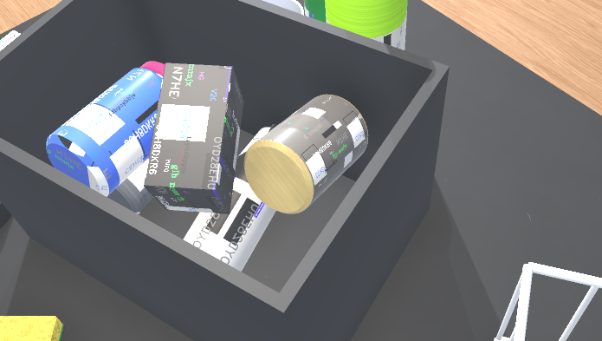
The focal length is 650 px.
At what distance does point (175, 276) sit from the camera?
51.6 centimetres

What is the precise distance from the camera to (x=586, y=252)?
681 mm

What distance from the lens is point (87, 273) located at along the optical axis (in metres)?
0.713

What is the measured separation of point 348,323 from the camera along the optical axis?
1.993 feet

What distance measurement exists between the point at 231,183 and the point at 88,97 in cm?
23.2

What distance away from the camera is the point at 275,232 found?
0.723m

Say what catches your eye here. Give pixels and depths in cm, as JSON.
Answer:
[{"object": "jar", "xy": [110, 132], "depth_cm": 61.8}, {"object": "can", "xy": [306, 154], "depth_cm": 55.2}, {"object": "box", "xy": [195, 139], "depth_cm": 55.0}]

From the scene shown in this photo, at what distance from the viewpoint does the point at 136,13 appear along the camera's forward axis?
73.7 cm

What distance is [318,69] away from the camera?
64.0cm

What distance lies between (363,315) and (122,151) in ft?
0.941

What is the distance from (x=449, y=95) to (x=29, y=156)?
1.690 ft

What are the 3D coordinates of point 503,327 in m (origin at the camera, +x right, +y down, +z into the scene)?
(0.187, 0.144, 0.600)

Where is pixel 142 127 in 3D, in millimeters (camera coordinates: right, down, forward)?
(-157, -42, 639)

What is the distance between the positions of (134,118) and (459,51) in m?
0.459

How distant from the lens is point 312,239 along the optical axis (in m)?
0.714
